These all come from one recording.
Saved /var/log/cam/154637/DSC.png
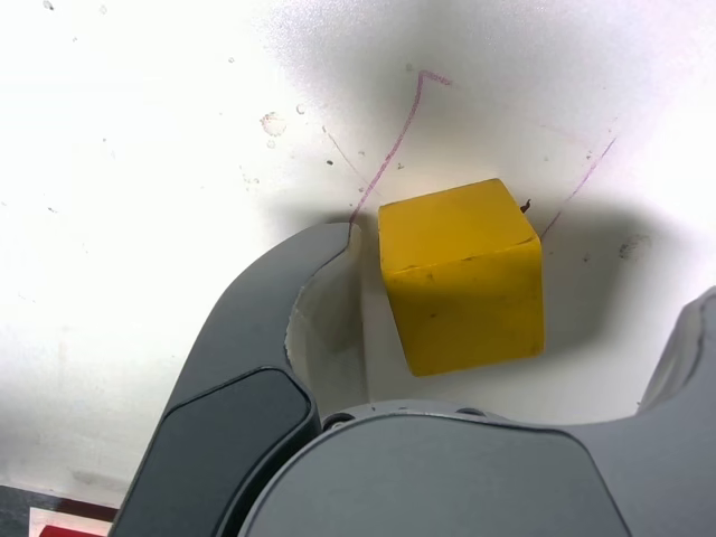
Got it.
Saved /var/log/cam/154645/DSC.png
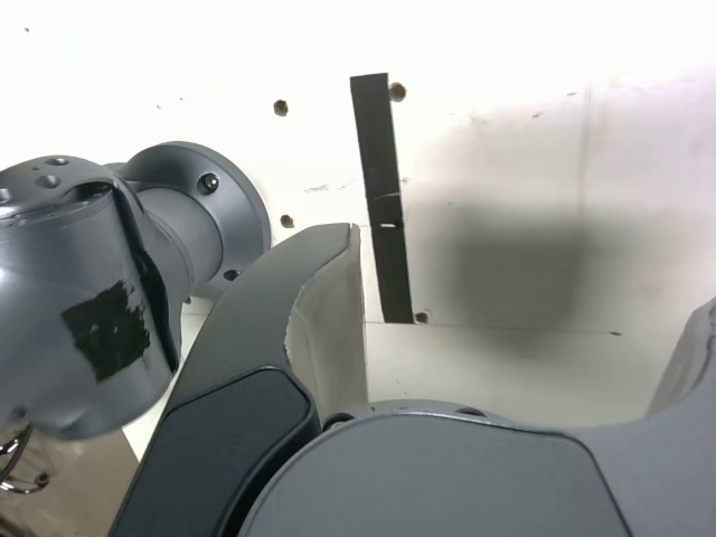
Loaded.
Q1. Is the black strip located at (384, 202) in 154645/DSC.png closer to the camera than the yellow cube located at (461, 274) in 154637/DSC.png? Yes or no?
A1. No.

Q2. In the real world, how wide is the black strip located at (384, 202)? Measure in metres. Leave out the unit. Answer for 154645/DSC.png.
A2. 0.019

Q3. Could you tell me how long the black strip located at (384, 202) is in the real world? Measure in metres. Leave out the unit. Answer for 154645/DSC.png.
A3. 0.149

